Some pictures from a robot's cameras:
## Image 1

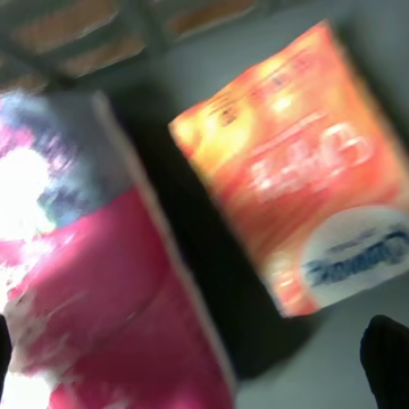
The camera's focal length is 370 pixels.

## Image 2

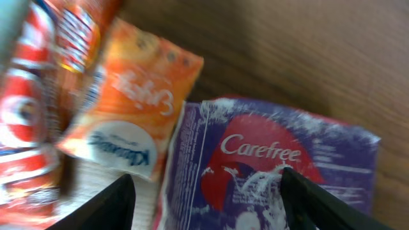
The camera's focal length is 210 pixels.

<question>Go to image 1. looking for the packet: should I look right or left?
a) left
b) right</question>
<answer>b</answer>
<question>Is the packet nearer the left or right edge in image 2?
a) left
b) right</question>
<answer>a</answer>
